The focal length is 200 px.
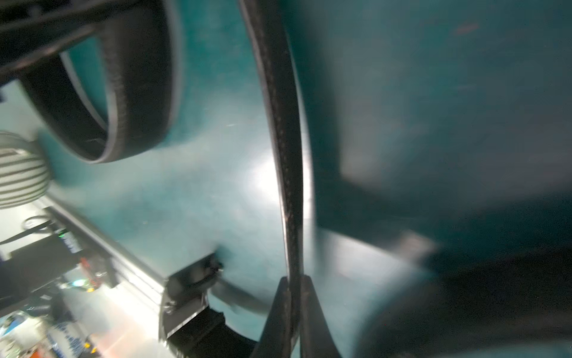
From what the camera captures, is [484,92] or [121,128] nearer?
[484,92]

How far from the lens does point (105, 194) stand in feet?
0.81

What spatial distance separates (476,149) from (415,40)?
45 mm

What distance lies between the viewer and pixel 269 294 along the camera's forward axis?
16.0cm

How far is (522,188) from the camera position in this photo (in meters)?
0.07

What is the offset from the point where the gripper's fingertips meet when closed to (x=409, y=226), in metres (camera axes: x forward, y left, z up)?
(0.002, -0.058, 0.028)

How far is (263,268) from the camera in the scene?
152 millimetres

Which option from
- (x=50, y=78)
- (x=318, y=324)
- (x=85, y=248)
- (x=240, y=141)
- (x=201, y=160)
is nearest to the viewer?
(x=318, y=324)

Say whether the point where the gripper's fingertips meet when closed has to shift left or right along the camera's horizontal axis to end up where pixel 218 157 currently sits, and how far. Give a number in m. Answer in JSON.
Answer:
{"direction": "left", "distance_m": 0.045}

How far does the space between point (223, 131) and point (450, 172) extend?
0.12 metres

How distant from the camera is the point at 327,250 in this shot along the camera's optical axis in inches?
4.86

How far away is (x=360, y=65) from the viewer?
8.2 cm

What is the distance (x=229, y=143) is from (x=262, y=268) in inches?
3.59

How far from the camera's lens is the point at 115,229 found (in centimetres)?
27.1

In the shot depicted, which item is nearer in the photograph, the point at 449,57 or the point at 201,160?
the point at 449,57

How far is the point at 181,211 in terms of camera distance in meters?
0.18

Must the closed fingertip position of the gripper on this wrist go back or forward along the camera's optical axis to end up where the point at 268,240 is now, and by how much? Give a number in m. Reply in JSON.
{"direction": "forward", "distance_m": 0.043}

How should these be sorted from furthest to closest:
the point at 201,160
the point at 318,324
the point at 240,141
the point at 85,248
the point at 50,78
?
the point at 85,248
the point at 50,78
the point at 201,160
the point at 240,141
the point at 318,324

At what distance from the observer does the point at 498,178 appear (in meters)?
0.08

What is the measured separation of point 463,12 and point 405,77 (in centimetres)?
2.2

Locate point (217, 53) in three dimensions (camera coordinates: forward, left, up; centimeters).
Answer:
(10.5, 3.7, 6.0)

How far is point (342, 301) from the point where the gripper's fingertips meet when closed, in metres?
0.06

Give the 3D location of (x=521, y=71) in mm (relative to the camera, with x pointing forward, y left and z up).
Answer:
(66, -77, 32)

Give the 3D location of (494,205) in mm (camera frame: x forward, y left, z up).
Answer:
(79, -82, -11)

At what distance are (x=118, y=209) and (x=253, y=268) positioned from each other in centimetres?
20.2

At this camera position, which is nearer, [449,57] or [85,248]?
[449,57]

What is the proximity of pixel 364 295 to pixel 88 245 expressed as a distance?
1.283ft
